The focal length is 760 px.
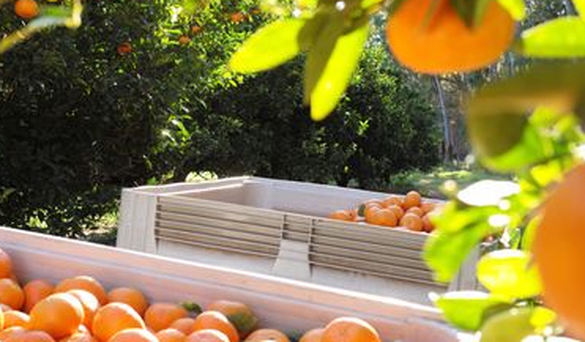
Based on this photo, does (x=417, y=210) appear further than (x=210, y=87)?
No

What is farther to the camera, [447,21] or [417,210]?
[417,210]

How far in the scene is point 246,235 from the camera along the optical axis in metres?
2.77

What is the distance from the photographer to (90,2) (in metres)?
4.46

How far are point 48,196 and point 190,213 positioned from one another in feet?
6.15

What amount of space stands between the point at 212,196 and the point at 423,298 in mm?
1304

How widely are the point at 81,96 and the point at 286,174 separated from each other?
3.18 meters

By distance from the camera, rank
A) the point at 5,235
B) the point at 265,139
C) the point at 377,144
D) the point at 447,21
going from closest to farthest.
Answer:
the point at 447,21, the point at 5,235, the point at 265,139, the point at 377,144

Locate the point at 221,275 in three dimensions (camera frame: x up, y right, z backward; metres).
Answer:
(-0.26, -0.18, -1.90)

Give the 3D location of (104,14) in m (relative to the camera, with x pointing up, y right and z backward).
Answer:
(0.91, -1.10, -4.41)

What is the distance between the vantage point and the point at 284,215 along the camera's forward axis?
272cm

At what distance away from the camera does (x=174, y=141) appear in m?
5.01

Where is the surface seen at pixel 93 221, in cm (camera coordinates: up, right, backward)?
(-35, -137, -518)

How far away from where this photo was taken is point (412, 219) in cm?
297

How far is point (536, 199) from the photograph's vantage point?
0.50 meters

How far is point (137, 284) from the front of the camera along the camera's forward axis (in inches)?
76.0

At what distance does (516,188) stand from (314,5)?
19 centimetres

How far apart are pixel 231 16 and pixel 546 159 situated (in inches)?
188

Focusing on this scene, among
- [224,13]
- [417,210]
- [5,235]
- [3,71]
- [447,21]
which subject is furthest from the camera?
[224,13]

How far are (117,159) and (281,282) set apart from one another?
10.5 feet

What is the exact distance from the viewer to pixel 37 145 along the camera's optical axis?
14.8 ft

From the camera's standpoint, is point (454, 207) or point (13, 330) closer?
point (454, 207)

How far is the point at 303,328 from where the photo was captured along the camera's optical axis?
1776 millimetres
